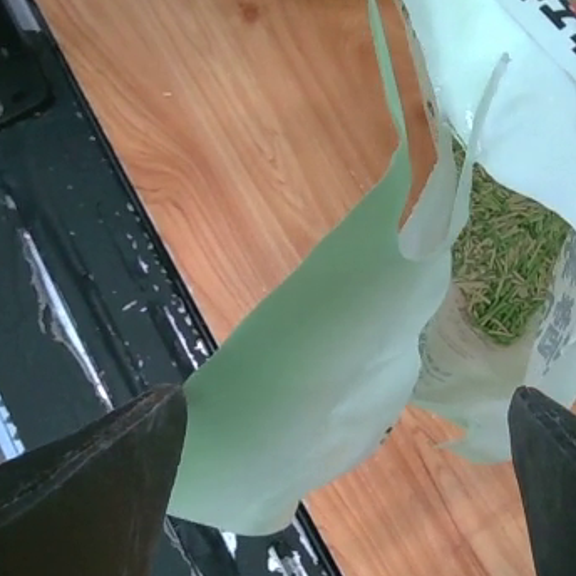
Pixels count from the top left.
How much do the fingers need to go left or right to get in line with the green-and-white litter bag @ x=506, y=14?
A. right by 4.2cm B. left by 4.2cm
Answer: A. right by 4.2cm
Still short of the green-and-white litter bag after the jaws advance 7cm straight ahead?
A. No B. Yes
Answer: B. Yes
